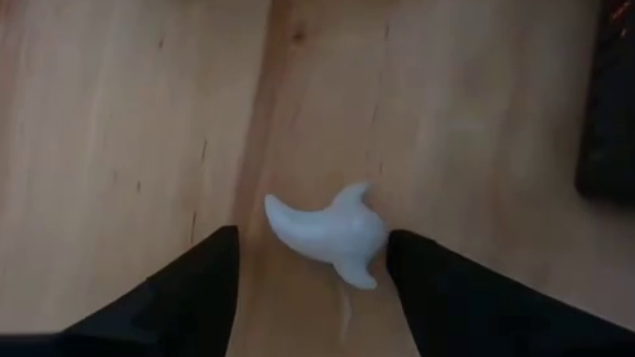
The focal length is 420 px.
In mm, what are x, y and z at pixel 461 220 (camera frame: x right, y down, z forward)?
(37, 11, 113)

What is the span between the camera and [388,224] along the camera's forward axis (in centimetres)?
11.2

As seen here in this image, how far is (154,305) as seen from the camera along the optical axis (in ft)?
0.207

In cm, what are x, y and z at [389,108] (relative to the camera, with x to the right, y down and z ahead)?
(1.9, -1.9, 11.6)

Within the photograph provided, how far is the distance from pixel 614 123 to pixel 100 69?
129 mm

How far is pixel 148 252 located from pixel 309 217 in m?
0.045

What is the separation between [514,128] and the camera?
4.57 inches

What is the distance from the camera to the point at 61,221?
4.33 inches

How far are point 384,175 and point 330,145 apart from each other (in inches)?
0.65

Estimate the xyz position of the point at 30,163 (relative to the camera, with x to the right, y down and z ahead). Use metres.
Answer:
(-0.081, -0.004, 0.111)

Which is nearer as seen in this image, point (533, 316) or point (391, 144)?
point (533, 316)

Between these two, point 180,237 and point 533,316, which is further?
point 180,237

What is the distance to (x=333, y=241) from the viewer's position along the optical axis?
10.5 centimetres

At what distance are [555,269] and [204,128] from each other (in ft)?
0.327

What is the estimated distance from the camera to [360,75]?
0.116 m

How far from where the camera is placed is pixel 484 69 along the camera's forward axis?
11.7 centimetres

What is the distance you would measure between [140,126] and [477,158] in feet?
0.303

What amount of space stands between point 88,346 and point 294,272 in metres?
0.075

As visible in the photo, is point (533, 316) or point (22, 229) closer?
point (533, 316)

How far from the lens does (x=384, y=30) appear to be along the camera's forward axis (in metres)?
0.118

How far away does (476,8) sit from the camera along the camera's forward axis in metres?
0.119
